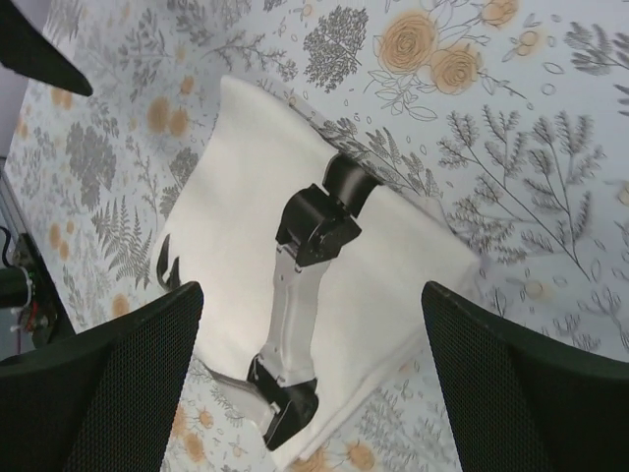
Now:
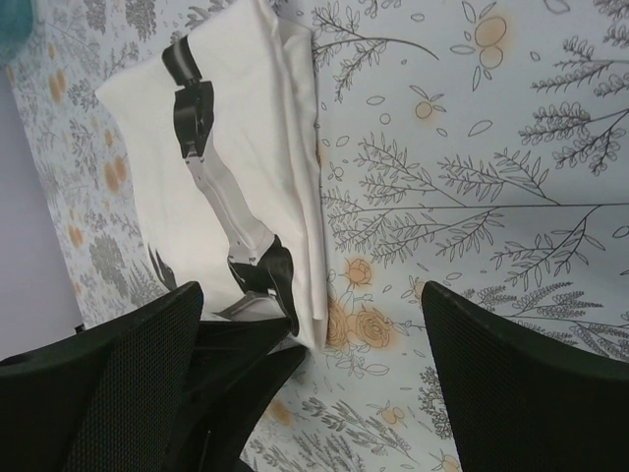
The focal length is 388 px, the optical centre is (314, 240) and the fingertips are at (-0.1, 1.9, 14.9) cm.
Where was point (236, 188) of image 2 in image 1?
[311, 322]
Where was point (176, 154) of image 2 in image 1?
[268, 224]
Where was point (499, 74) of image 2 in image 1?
out of view
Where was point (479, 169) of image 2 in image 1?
out of view
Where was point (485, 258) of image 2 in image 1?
out of view
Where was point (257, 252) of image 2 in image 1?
[290, 376]
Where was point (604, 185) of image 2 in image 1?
out of view
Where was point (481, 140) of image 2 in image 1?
out of view
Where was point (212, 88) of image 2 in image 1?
[357, 235]
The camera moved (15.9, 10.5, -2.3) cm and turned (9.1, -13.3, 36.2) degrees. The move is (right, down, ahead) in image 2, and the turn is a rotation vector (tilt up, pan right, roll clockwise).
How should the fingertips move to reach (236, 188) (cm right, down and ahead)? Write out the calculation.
In image 1: (311, 322)
Lens distortion: small
With the camera's turn undone = (311, 322) rotated by (-9.1, 13.3, -36.2) degrees = (473, 345)
Shift in x = 473 - 236 = 237 px
Pixels from centre = 473 - 314 = 159 px
Depth = (focal length × move right - pixels from centre × move ahead) / shift = (388 × 15.9 - 159 × (-2.3)) / 237 = (6169.2 - (-365.7)) / 237 = 6534.9 / 237 = 27.6 cm
Right of the camera = (x - centre x) × depth / focal length = (236 - 314) × 27.6 / 388 = -5.5 cm
Down from the camera = (y - centre y) × depth / focal length = (188 - 240) × 27.6 / 388 = -3.7 cm
From the fingertips = (right, down, depth) - fingertips = (-5.5, -3.7, 27.6) - (-0.1, 1.9, 14.9) = (-5.4, -5.6, 12.7) cm
Between the fingers? no
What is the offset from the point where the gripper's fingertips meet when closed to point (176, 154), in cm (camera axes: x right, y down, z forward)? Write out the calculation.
In image 1: (268, 224)
Lens distortion: small
With the camera's turn undone = (268, 224) rotated by (-9.1, 13.3, -36.2) degrees = (371, 285)
Shift in x = 371 - 176 = 195 px
Pixels from centre = 371 - 314 = 57 px
Depth = (focal length × move right - pixels from centre × move ahead) / shift = (388 × 15.9 - 57 × (-2.3)) / 195 = (6169.2 - (-131.1)) / 195 = 6300.3 / 195 = 32.3 cm
Right of the camera = (x - centre x) × depth / focal length = (176 - 314) × 32.3 / 388 = -11.5 cm
Down from the camera = (y - centre y) × depth / focal length = (154 - 240) × 32.3 / 388 = -7.2 cm
From the fingertips = (right, down, depth) - fingertips = (-11.5, -7.2, 32.3) - (-0.1, 1.9, 14.9) = (-11.4, -9.1, 17.4) cm
Between the fingers? no
